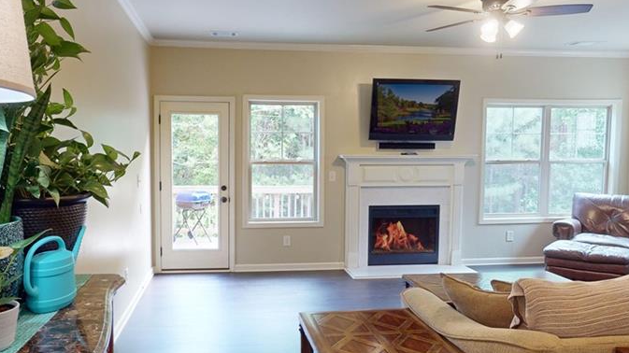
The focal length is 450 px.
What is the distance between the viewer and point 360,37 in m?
4.88

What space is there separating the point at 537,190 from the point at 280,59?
3.53 m

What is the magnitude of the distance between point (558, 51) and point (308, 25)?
10.6 ft

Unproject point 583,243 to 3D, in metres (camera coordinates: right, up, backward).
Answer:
(2.64, -0.67, -4.62)

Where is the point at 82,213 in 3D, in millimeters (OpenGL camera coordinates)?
(-813, -129, -1493)

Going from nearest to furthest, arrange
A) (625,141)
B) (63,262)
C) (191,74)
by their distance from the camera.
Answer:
(63,262) < (191,74) < (625,141)

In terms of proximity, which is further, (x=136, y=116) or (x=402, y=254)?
(x=402, y=254)

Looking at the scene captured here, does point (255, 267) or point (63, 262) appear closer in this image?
point (63, 262)

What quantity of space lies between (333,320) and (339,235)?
345 centimetres

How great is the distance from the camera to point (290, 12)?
12.8 feet

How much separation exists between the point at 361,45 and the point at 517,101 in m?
2.04

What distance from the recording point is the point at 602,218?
5.01 m

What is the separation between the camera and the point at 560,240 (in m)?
4.90

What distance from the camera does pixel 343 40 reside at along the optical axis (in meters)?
4.98

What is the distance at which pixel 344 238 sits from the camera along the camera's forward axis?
5307mm

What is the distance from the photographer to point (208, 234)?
16.7ft

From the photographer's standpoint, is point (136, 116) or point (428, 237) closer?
point (136, 116)

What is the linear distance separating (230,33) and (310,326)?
354 cm

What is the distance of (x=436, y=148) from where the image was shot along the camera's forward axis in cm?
549

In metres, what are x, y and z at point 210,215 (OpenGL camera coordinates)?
(-1.22, -0.45, -5.09)

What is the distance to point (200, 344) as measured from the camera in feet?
10.1

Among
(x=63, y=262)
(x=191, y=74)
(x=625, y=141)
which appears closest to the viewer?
(x=63, y=262)

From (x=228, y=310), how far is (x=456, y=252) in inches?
119
